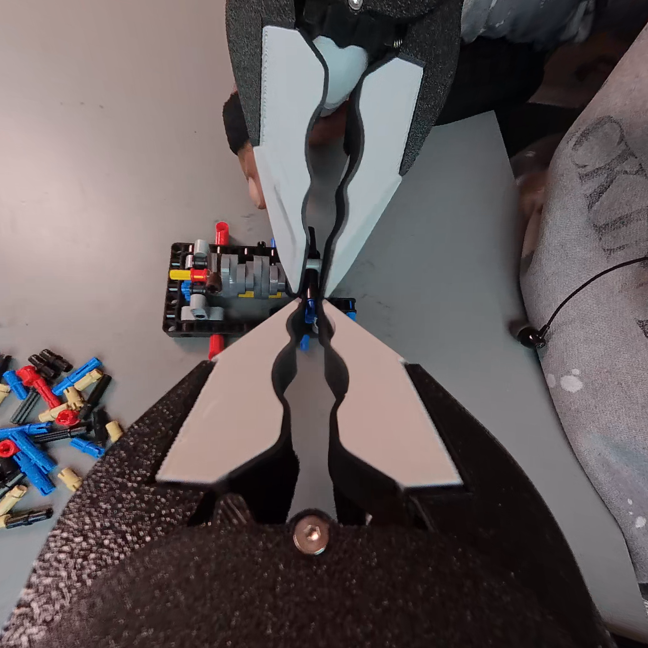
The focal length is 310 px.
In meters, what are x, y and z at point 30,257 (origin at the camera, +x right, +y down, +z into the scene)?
(-0.169, -0.037, 0.174)

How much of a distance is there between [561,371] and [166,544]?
214mm

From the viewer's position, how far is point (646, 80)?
17.9cm

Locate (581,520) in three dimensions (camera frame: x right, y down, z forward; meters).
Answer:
(0.142, 0.109, 0.172)

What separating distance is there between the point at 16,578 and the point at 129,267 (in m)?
0.15

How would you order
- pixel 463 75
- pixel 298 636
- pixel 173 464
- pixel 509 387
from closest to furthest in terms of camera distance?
pixel 298 636 → pixel 173 464 → pixel 509 387 → pixel 463 75

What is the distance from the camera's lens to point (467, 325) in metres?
0.20

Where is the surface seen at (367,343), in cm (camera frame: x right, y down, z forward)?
(1.4, 0.7, 10.6)

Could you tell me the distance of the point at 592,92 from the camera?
1.49 meters

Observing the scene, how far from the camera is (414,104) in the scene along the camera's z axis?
0.14 meters

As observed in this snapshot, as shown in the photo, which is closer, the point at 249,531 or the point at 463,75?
the point at 249,531

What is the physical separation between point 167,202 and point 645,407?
294 mm

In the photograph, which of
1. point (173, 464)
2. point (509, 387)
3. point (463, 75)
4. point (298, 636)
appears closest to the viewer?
point (298, 636)

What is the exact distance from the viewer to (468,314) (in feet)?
0.68

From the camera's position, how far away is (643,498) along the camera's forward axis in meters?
0.17

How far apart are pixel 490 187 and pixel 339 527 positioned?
272 mm

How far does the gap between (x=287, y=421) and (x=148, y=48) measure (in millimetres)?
316

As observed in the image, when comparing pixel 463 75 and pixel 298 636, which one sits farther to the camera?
pixel 463 75

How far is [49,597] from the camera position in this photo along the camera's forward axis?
44 mm

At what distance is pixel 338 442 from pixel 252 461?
0.79 inches

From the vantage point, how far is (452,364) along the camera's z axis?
0.19 metres

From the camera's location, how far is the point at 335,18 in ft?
0.42
